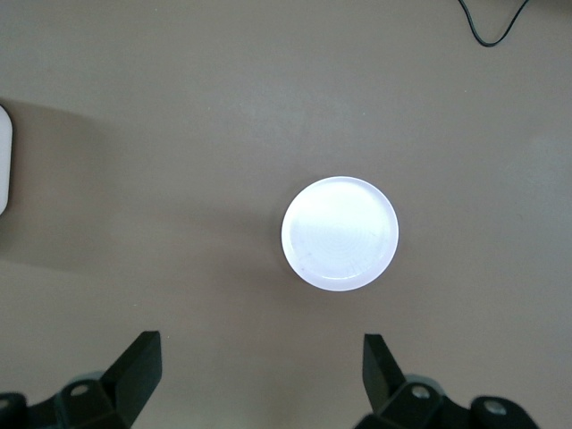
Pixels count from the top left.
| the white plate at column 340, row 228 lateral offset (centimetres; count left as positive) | -9.9 |
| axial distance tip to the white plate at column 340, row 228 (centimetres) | 39.3 |
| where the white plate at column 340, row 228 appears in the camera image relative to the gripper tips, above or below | above |
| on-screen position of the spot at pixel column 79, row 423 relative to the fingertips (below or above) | below |
